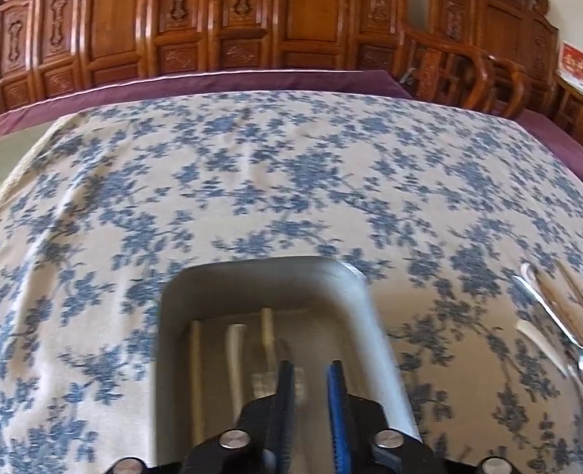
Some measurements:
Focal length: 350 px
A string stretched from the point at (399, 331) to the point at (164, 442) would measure 17.8 cm.
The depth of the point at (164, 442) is 14.0 cm.
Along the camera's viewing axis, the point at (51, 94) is 104.1 cm out.
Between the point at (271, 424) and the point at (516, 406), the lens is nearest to the point at (271, 424).
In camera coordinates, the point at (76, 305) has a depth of 24.2 cm.
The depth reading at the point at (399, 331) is 24.2 cm.
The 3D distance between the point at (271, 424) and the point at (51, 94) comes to 147.1 cm.
